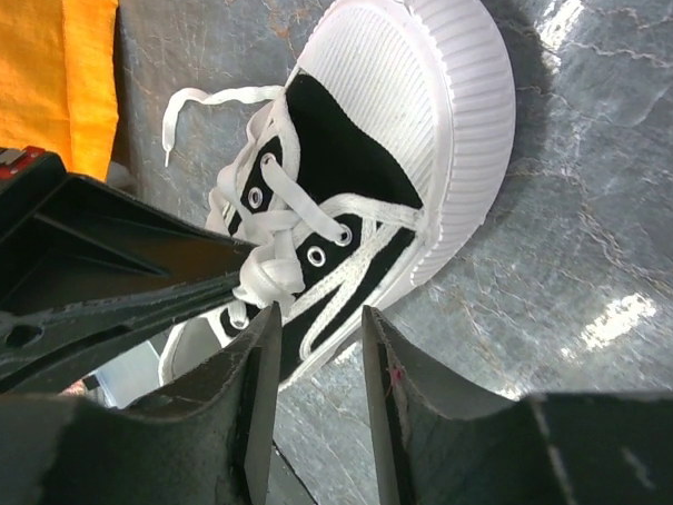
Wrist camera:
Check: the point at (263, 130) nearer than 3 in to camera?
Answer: No
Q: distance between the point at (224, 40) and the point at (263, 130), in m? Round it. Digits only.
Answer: 0.11
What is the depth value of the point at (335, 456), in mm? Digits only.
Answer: 315
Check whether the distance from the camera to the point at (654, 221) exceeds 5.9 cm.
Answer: Yes
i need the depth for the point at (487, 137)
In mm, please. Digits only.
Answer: 141
